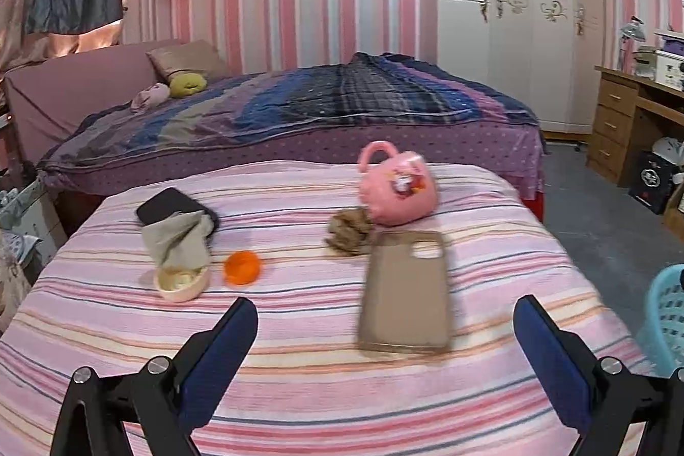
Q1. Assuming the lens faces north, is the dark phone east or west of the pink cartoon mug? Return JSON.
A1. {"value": "west"}

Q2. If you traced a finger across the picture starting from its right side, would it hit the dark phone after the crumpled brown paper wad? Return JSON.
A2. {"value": "yes"}

